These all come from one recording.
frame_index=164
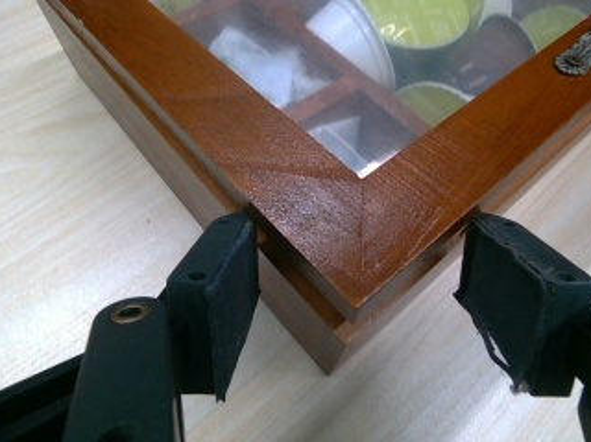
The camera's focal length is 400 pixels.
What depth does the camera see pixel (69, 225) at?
168 mm
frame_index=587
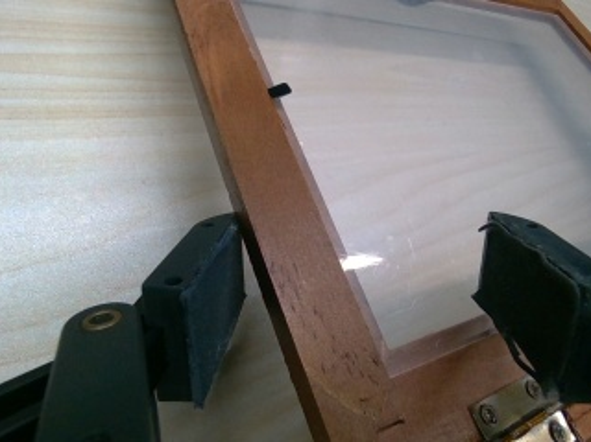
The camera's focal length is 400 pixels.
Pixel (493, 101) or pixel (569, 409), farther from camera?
pixel (493, 101)
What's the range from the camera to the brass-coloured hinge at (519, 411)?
71 mm
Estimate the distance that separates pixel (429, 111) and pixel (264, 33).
89 mm
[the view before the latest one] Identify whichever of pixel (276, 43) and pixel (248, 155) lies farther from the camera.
pixel (276, 43)
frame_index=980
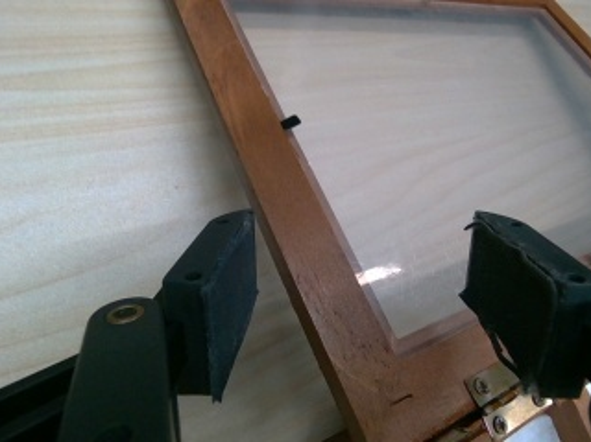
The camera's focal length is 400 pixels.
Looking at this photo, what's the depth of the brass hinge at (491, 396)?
99 mm
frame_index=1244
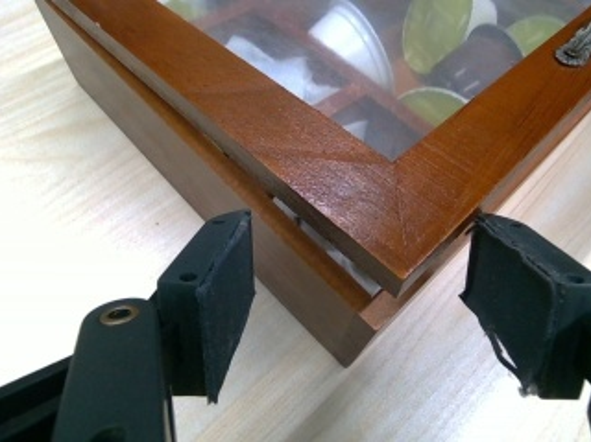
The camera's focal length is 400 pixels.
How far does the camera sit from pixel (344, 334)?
121 mm
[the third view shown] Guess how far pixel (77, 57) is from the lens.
149 mm
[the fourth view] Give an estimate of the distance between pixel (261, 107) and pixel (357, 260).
44 mm
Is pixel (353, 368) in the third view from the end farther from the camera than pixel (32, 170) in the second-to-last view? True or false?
false
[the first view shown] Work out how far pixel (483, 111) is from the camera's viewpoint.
101 mm
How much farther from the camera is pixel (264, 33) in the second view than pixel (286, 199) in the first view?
92 mm
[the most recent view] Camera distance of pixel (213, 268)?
73 mm
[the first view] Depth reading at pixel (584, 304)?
64 mm
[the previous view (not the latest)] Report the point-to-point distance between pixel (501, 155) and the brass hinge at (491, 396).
153 mm
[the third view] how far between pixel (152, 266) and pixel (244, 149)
48 mm
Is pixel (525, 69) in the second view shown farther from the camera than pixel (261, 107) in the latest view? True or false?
true
